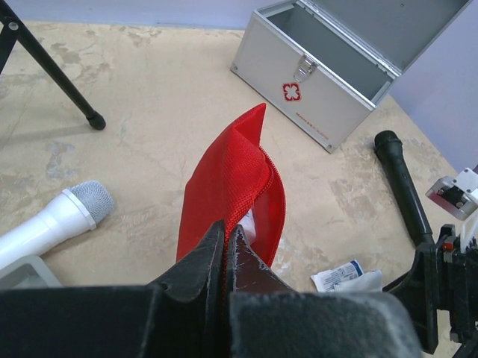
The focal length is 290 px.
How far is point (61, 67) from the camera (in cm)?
41.6
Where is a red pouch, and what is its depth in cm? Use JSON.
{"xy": [234, 178], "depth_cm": 14.4}
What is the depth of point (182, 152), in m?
0.41
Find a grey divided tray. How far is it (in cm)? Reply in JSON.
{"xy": [28, 272], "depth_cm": 25.3}
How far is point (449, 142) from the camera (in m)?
0.69
